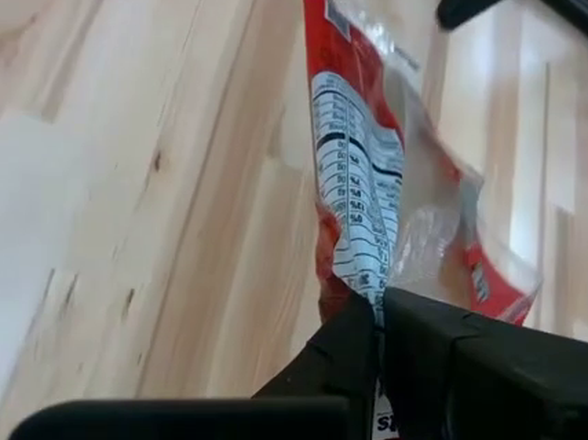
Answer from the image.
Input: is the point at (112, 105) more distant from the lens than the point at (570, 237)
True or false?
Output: false
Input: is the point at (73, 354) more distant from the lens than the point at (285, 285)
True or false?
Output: false
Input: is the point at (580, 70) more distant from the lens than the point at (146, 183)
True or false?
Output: true
